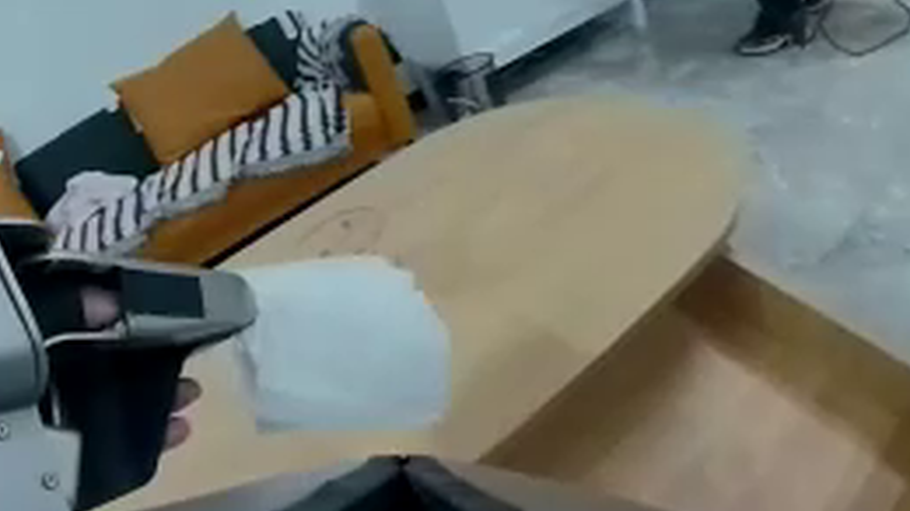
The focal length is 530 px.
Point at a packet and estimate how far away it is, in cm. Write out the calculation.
Pixel: (344, 337)
Endpoints: (239, 344), (449, 344)
Apparent span = 449 - 239 = 210 px
Physical span ≈ 9.9 cm
Distance = focal length · physical span / apparent span = 530 · 9.9 / 210 = 25.0 cm
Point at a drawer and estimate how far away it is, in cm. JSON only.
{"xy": [754, 421], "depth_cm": 37.2}
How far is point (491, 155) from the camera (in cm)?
66.2
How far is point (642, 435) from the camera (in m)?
0.397
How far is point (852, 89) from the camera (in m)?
1.201
